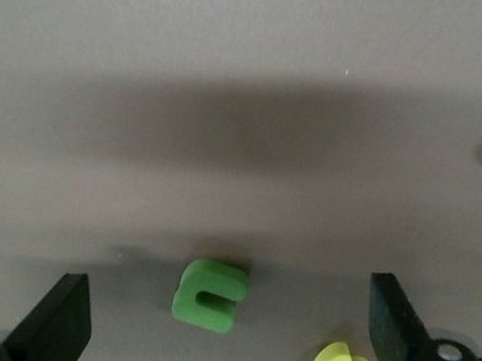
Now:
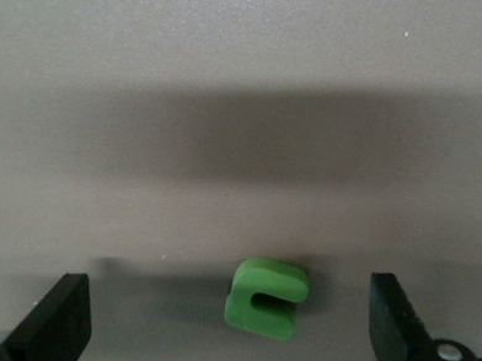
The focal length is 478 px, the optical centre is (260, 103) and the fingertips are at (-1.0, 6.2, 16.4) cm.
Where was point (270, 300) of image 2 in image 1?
[213, 298]
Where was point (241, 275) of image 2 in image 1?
[189, 274]
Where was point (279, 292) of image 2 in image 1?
[221, 291]
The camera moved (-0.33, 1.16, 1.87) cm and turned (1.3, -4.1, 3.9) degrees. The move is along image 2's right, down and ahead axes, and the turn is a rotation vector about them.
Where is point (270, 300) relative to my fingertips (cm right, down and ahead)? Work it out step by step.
Match in image 1: (213, 298)
Lens distortion: small, but there's too little parallax to triangulate reliably
Estimated depth: about 16.5 cm
Right of the camera = (x - centre x) * depth / focal length = (270 - 260) * 16.5 / 478 = 0.3 cm
Down from the camera = (y - centre y) * depth / focal length = (300 - 103) * 16.5 / 478 = 6.8 cm
Offset = (right, down, depth) - fingertips = (0.3, 6.8, 16.5) - (-1.0, 6.2, 16.4) = (1.3, 0.6, 0.1) cm
Between the fingers? yes
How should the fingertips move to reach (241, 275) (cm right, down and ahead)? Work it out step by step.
Match in image 1: (189, 274)
Lens distortion: small
With the camera's turn undone = (189, 274) rotated by (-1.3, 4.1, -3.9) degrees = (235, 288)
Parallax in y = 288 - 275 = 13 px
Pixels from centre = 288 - 103 = 185 px
Depth = (focal length * move down - pixels from centre * move ahead) / parallax = (478 * 1.16 - 185 * 1.87) / 13 = (554.48 - 345.95) / 13 = 208.53 / 13 = 16.0 cm
Right of the camera = (x - centre x) * depth / focal length = (241 - 260) * 16.0 / 478 = -0.6 cm
Down from the camera = (y - centre y) * depth / focal length = (275 - 103) * 16.0 / 478 = 5.8 cm
Offset = (right, down, depth) - fingertips = (-0.6, 5.8, 16.0) - (-1.0, 6.2, 16.4) = (0.4, -0.4, -0.4) cm
Between the fingers? yes
